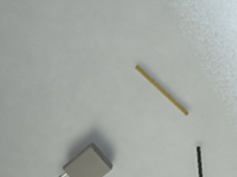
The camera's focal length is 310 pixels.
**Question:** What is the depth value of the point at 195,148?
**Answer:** ~315 millimetres.

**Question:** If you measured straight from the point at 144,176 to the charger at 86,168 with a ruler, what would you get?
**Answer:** ~62 millimetres.

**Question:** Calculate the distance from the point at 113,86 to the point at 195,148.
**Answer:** ~108 millimetres.

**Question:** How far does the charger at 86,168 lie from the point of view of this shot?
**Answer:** ~309 millimetres.

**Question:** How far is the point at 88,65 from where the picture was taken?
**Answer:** ~321 millimetres.

